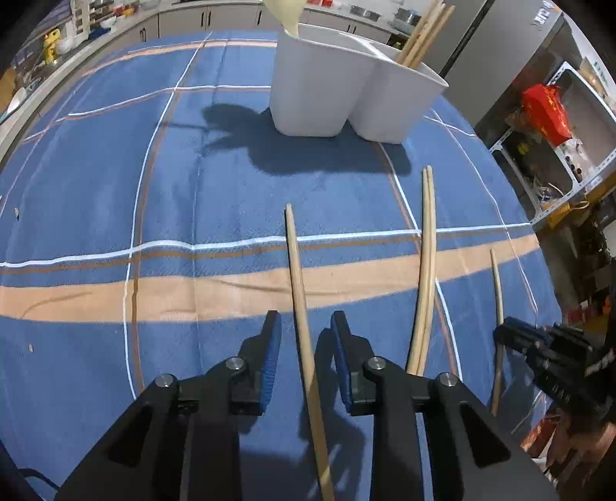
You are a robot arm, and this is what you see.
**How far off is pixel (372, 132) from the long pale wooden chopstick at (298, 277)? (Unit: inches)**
6.4in

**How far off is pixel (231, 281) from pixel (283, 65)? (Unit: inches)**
6.1in

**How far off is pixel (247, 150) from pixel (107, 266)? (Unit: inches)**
5.3in

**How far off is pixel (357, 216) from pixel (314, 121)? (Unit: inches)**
3.5in

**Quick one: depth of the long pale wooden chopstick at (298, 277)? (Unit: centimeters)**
14.0cm

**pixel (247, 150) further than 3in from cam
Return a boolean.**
true

